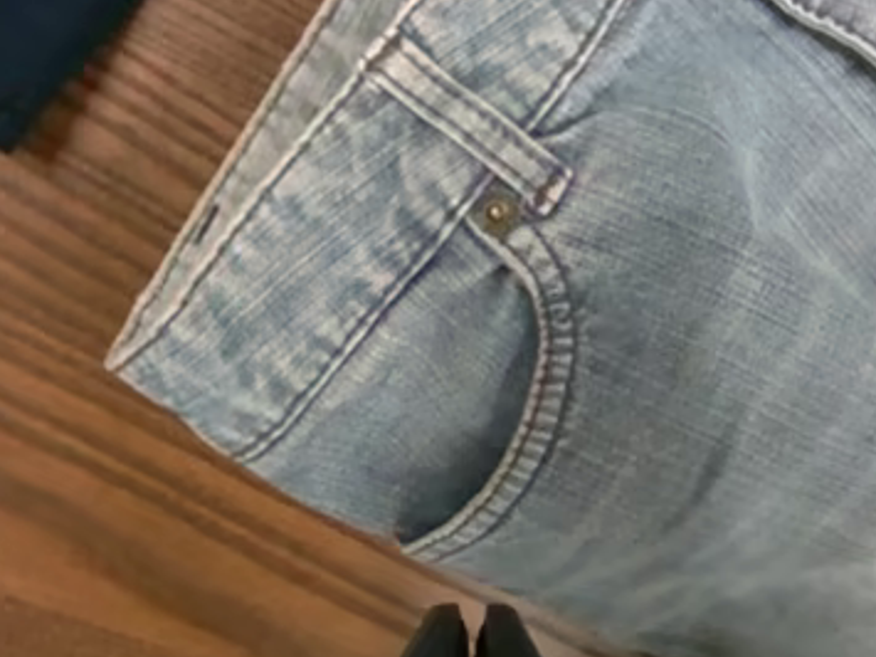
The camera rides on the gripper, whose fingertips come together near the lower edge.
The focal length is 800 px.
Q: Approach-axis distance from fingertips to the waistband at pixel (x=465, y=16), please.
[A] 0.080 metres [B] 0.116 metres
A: [B]
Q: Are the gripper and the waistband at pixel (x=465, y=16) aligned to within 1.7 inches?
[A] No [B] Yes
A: [A]
